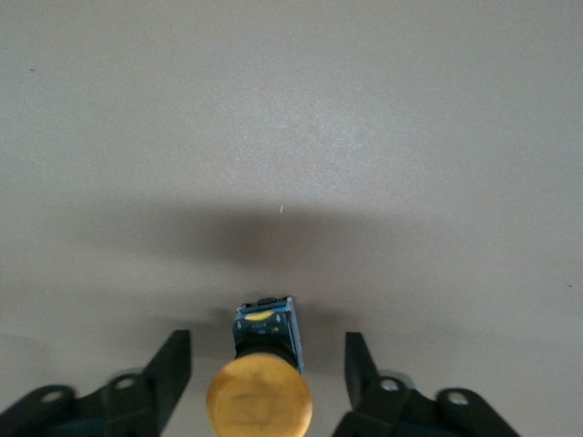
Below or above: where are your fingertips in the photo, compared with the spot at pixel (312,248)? below
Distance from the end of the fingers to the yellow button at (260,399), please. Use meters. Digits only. 0.043
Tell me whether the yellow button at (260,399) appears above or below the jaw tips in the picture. below
